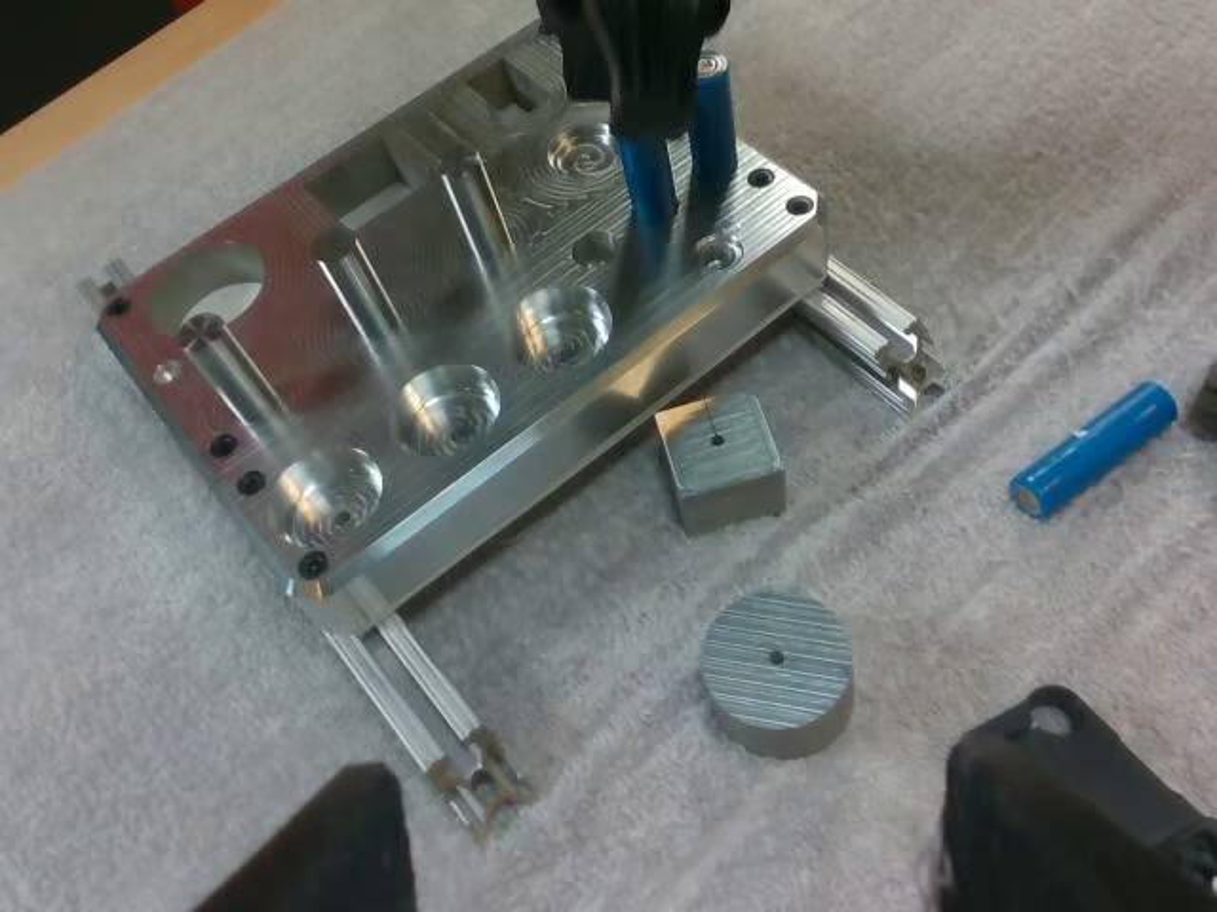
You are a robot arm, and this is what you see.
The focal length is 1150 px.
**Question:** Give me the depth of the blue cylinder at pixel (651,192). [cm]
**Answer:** 43.8 centimeters

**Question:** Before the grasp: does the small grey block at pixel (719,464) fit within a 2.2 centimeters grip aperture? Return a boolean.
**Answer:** false

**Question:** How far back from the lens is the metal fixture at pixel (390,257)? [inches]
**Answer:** 18.3 inches

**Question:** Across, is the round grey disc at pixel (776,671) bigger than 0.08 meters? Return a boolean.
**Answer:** false

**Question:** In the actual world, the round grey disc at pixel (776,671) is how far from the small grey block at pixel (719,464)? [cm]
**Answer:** 8.3 centimeters

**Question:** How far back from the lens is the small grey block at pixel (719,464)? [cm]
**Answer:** 42.1 centimeters

